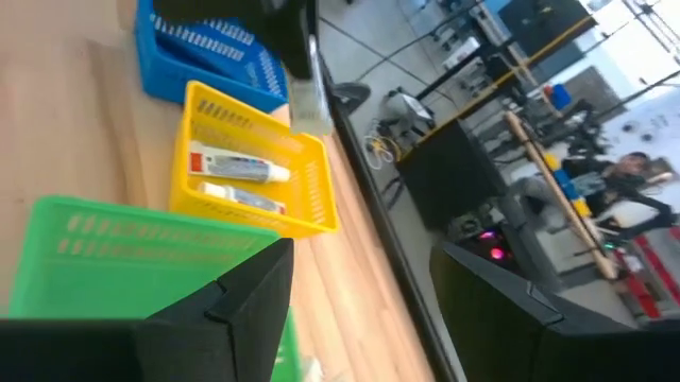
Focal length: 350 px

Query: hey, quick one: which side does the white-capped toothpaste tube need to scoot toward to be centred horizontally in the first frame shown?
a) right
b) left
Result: a) right
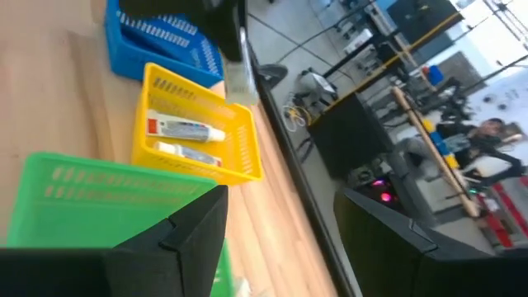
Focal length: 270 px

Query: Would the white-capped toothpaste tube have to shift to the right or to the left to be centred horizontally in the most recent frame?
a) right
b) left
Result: a) right
